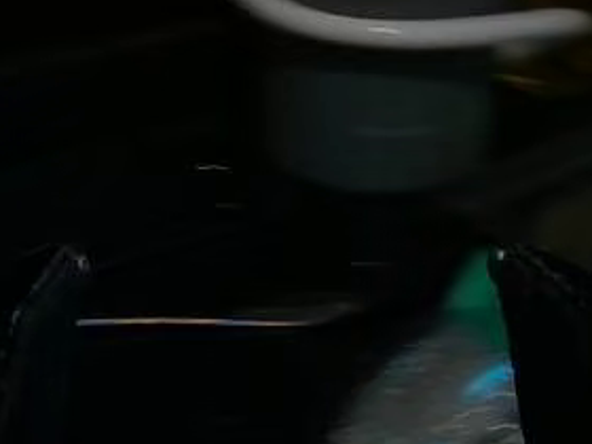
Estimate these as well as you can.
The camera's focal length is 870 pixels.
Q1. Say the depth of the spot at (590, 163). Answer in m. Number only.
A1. 0.462

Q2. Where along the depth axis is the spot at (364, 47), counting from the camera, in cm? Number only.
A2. 34.1

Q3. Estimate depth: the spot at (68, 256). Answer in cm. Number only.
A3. 10.2

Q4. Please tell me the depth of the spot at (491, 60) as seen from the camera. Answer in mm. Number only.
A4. 366

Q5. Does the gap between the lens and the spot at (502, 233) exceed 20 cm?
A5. Yep

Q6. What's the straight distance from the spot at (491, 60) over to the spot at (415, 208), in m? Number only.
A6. 0.070

